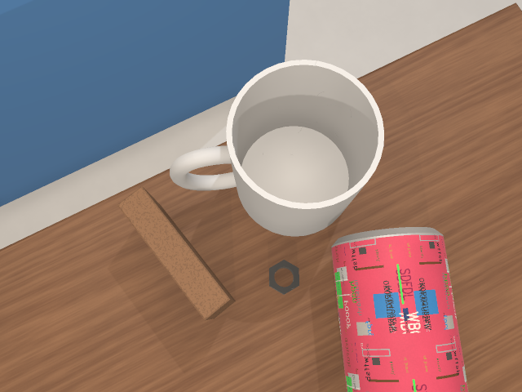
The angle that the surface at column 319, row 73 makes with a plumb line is 0 deg.
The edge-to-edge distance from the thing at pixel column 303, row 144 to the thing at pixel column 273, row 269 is 1.7 cm.
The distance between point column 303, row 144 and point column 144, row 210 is 12.2 cm.
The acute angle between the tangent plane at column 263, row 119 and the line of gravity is 0 deg.
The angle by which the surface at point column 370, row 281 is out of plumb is 57 deg.
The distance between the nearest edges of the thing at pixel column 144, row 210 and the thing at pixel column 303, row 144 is 1.6 cm.
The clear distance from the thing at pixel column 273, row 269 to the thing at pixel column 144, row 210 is 2.4 cm.
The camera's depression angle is 77 deg.
